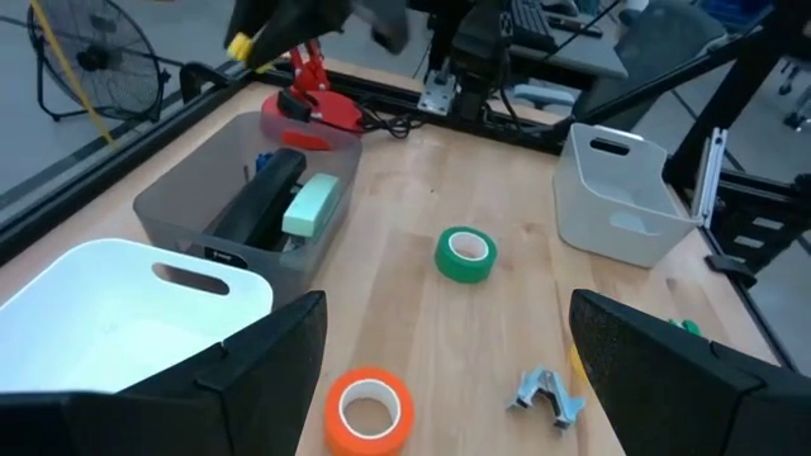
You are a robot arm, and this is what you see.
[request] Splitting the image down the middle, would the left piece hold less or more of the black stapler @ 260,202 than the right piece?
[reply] More.
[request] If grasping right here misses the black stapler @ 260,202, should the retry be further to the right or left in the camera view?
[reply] Left.
